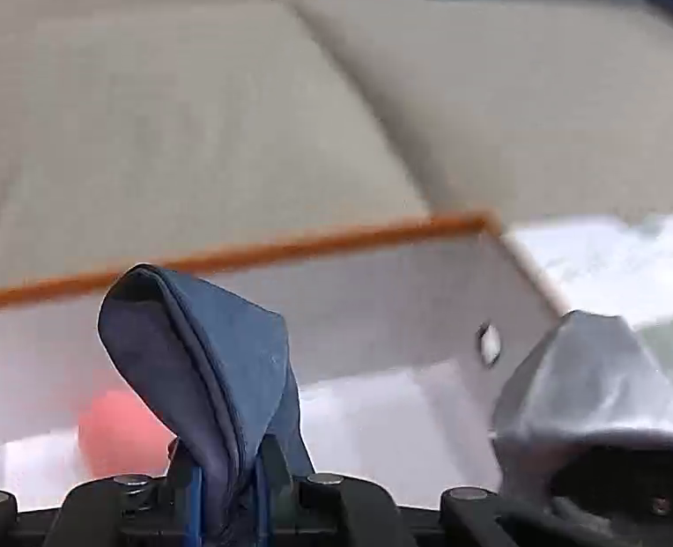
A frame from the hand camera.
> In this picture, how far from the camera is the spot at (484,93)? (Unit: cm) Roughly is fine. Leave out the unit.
67
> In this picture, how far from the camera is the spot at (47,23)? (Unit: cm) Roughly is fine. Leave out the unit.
84
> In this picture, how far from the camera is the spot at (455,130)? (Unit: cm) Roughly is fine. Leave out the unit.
62
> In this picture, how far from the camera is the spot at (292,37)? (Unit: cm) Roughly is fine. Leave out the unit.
78
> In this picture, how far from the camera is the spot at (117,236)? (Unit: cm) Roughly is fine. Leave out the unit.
47
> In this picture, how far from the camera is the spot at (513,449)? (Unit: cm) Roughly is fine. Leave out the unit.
16
